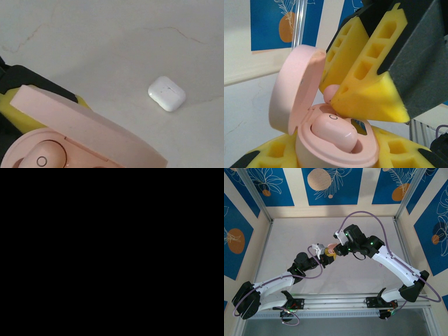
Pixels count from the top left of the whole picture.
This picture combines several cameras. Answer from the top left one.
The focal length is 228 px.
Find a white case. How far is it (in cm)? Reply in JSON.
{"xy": [166, 93], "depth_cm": 37.2}
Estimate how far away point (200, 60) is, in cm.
40.0
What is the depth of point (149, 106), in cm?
39.2
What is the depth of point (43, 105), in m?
0.069
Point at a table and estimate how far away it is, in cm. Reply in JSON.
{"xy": [210, 19], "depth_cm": 42.1}
